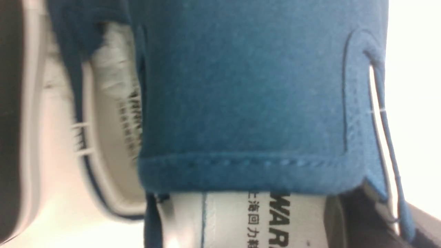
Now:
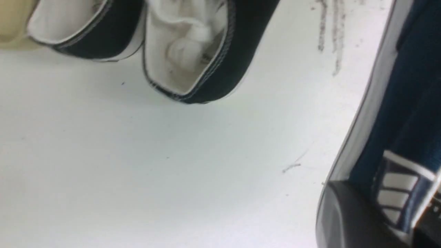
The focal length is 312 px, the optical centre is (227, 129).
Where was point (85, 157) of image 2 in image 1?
out of view
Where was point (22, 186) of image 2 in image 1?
out of view
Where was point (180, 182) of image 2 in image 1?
out of view
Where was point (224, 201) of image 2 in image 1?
out of view
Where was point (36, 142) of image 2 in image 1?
out of view
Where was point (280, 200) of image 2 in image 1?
out of view
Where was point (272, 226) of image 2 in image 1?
out of view
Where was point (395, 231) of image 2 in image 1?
on the gripper
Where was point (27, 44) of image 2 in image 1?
out of view
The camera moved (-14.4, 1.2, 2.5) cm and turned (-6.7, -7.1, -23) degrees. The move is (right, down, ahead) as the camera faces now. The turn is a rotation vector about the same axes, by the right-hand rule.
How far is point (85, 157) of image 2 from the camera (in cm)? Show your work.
Same point in image 1: out of view, so can't triangulate
Depth ≈ 30.3 cm
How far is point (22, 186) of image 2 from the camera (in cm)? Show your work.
Same point in image 1: out of view, so can't triangulate
Depth ≈ 32.1 cm
